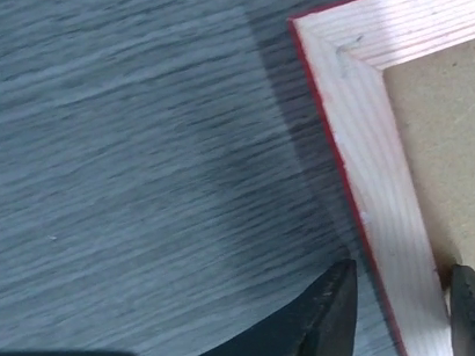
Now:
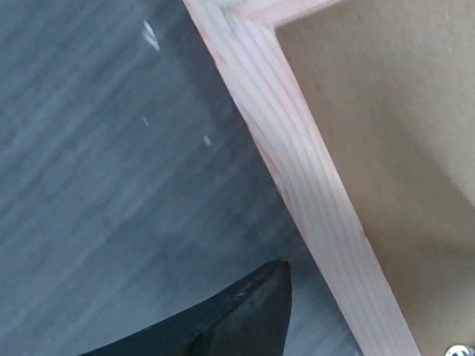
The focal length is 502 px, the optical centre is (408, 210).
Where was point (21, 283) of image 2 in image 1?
[182, 144]
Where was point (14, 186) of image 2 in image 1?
[235, 48]
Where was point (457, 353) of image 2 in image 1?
out of view
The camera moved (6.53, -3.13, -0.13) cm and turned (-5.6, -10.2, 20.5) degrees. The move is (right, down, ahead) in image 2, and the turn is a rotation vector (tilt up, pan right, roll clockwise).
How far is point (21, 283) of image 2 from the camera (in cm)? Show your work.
In image 1: (182, 144)
Lens distortion: too large to triangulate
Estimated depth ≈ 13.2 cm
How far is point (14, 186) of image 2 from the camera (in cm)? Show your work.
In image 1: (235, 48)
Lens distortion: too large to triangulate
Estimated depth ≈ 12.4 cm
